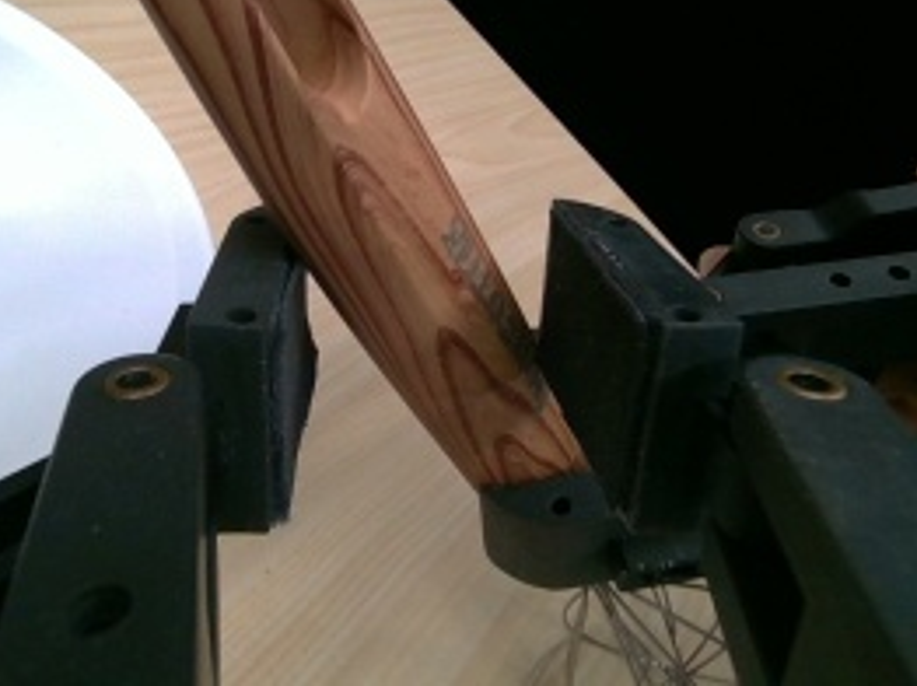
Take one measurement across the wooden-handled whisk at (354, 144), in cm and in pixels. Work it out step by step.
Physical size ≈ 2.1 cm
Endpoints: (262, 199), (410, 112)
Apparent size = sqrt((410 - 262)^2 + (199 - 112)^2) = 172 px
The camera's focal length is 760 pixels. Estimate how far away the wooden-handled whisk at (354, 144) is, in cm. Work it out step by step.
Depth = focal length * physical size / apparent size = 760 * 2.1 / 172 = 9.3 cm
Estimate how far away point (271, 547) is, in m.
0.202
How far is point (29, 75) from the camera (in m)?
0.239
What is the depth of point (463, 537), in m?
0.239
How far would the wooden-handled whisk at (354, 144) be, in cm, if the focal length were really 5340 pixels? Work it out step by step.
Depth = focal length * physical size / apparent size = 5340 * 2.1 / 172 = 65.2 cm
